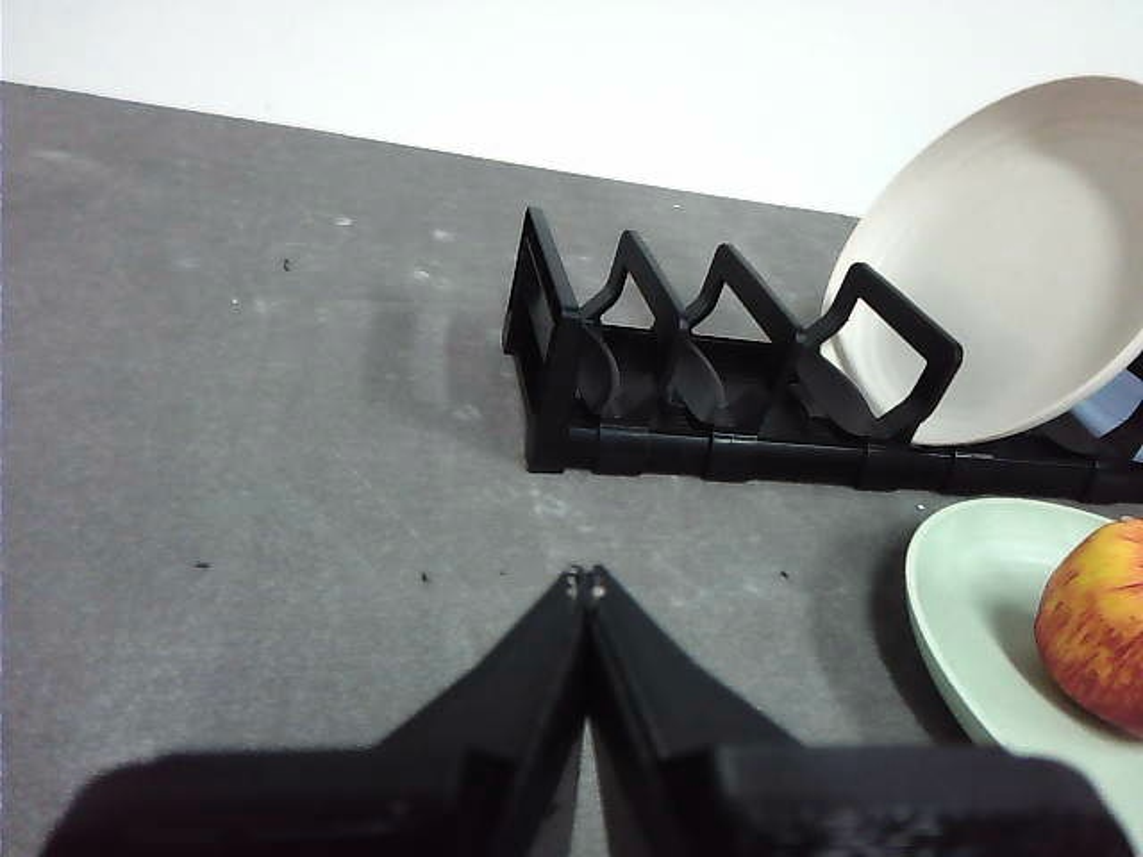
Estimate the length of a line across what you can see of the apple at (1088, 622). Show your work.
True size ≈ 6.1 cm
Opposite edges: (1088, 536), (1088, 711)
Size in pixels = 711 - 536 = 175 px
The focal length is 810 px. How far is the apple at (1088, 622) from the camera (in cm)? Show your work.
Depth = focal length * true size / size in pixels = 810 * 6.1 / 175 = 28.2 cm
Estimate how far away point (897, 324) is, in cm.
41.5
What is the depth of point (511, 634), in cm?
10.5
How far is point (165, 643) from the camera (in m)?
0.24
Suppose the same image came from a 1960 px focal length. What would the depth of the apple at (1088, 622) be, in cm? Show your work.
Depth = focal length * true size / size in pixels = 1960 * 6.1 / 175 = 68.3 cm
